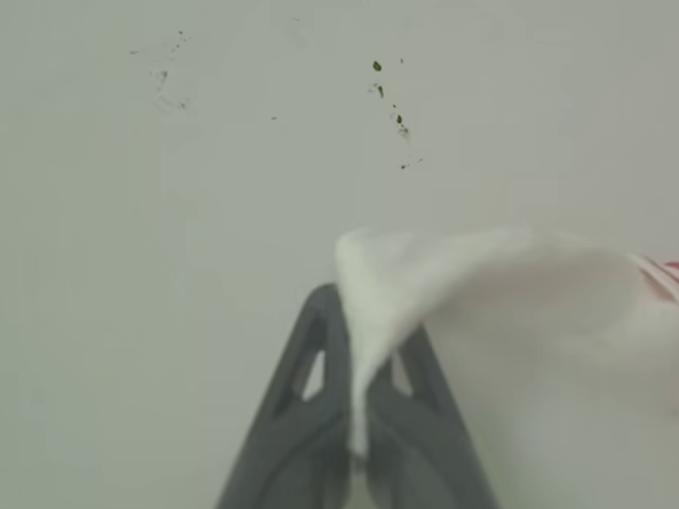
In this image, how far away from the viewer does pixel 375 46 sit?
12.40 inches

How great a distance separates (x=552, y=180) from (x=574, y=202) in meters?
0.014

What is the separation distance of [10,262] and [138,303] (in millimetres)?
57

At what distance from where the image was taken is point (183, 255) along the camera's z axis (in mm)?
314

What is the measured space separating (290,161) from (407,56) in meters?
0.070

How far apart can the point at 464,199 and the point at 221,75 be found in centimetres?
11.9

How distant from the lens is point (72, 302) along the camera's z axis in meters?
0.313

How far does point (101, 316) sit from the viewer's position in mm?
314

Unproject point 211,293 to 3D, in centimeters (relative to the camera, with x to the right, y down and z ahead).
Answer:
(-5.6, 1.7, 31.5)

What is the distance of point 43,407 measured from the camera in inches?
12.35

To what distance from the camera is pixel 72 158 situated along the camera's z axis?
0.312m

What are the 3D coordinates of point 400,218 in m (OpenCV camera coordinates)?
(0.027, -0.016, 0.317)

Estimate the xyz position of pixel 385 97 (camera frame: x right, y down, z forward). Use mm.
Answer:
(20, -70, 316)

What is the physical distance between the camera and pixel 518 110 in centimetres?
31.6

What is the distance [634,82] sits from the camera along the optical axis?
31.5cm

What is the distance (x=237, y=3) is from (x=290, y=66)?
0.116 feet

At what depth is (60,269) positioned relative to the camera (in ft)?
1.027
